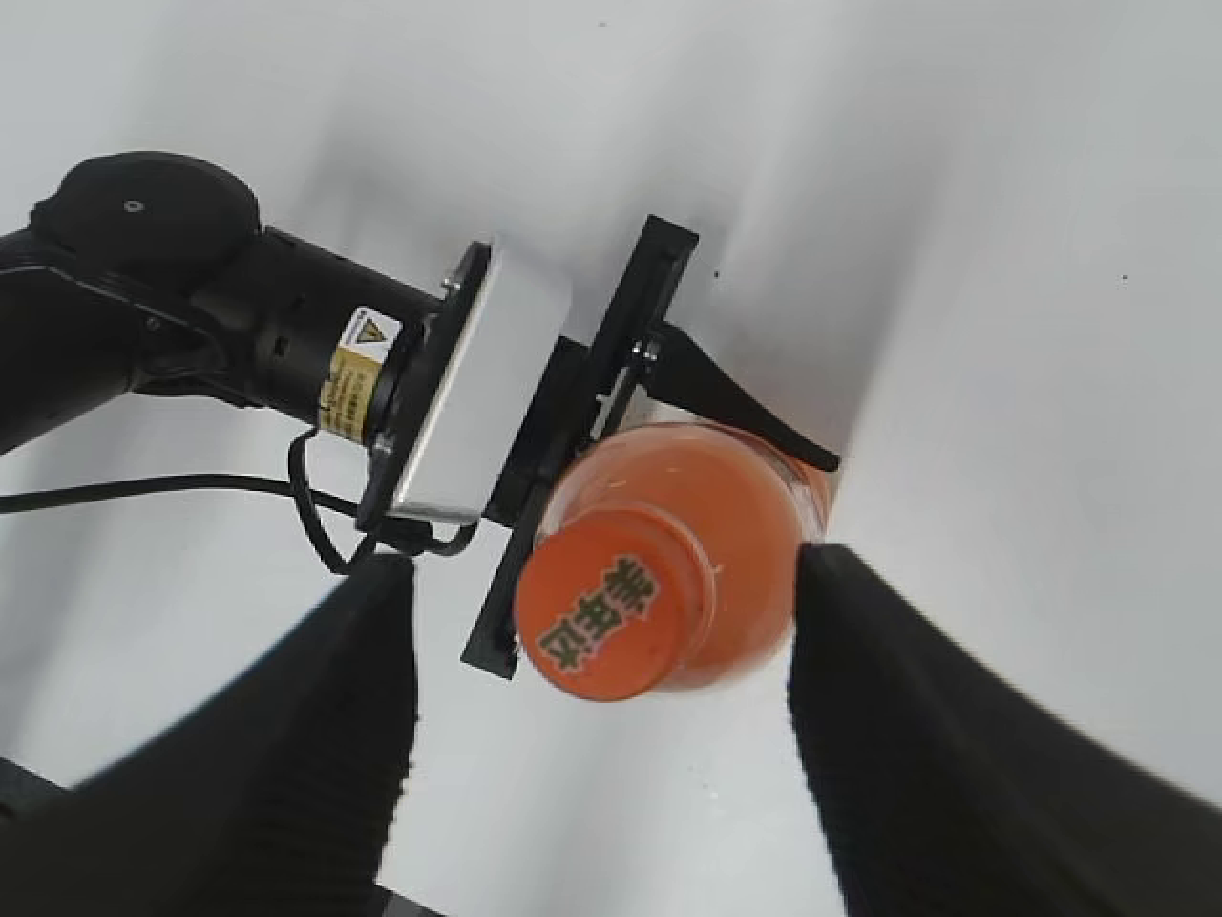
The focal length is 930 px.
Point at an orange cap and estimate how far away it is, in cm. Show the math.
Pixel: (608, 610)
Edge pixels: (542, 672), (681, 533)
Size in the image = sqrt((681 - 542)^2 + (672 - 533)^2) = 197 px
Actual size: about 3.8 cm
Depth = focal length * actual size / size in the image = 930 * 3.8 / 197 = 17.9 cm
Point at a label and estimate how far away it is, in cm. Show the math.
Pixel: (371, 333)
Edge pixels: (335, 433), (376, 312)
Size in the image = sqrt((376 - 335)^2 + (433 - 312)^2) = 128 px
Actual size: about 5.0 cm
Depth = focal length * actual size / size in the image = 930 * 5.0 / 128 = 36.3 cm
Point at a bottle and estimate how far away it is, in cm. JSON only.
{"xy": [655, 583], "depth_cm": 17.8}
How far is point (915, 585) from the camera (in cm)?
41.5
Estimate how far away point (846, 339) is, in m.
0.42
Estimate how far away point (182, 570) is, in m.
0.50
